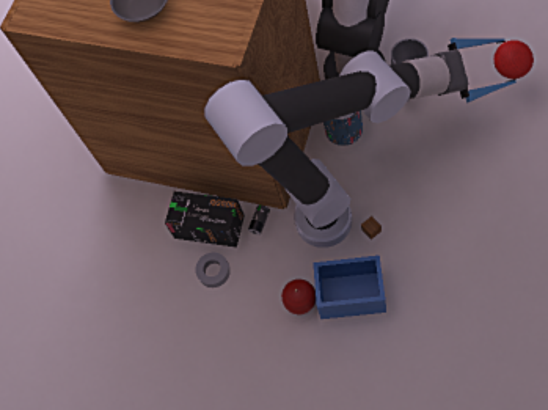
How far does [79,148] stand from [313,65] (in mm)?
513

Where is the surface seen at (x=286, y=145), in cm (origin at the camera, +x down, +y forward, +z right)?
(-8.6, 116.2, 1.8)

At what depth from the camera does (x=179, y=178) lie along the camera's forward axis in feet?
5.033

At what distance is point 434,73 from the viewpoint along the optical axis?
4.308ft

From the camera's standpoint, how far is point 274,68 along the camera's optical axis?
4.143 ft

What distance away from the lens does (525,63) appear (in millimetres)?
1399

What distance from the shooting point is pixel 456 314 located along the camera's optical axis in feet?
4.603

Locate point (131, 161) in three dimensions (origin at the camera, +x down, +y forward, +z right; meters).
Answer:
(-0.083, 1.523, -0.267)

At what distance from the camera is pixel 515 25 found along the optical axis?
5.324 ft

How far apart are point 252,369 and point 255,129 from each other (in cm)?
52.9

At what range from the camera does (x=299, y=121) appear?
113.5cm

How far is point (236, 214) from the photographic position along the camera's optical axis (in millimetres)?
1478

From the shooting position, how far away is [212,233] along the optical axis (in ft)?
4.822

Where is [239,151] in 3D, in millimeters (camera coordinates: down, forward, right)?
(-70, 1058, -45)
